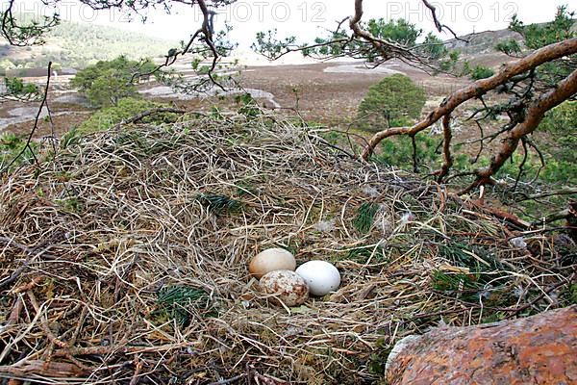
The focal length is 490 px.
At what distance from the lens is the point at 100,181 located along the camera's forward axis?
2768mm

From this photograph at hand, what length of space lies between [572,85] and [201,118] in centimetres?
232

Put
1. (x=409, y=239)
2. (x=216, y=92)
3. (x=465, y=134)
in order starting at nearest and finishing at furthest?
(x=409, y=239) < (x=216, y=92) < (x=465, y=134)

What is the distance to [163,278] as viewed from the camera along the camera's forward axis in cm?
205

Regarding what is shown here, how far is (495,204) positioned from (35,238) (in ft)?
10.6

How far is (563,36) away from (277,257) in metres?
2.04

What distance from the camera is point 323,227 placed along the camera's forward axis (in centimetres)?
275

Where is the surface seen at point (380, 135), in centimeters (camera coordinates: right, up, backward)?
(70, 43, -371)

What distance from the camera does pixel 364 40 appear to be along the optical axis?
3.38 metres

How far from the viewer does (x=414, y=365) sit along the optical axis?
1.36 m

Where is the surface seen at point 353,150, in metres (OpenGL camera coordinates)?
(0.47, 0.30, -3.56)

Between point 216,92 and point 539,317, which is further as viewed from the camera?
point 216,92

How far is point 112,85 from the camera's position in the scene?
40.4ft

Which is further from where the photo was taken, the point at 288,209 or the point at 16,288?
the point at 288,209

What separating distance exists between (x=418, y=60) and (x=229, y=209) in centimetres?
160

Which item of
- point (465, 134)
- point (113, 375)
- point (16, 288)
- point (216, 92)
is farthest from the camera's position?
point (465, 134)

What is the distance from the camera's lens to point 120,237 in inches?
90.8

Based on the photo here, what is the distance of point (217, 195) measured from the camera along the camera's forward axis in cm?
277

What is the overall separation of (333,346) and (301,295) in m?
0.41

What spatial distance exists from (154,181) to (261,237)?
758 mm

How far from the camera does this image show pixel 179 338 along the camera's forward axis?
1759 mm

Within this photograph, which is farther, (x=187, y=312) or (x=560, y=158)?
(x=560, y=158)

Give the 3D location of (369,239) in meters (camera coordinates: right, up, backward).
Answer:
(0.43, -0.25, -2.59)
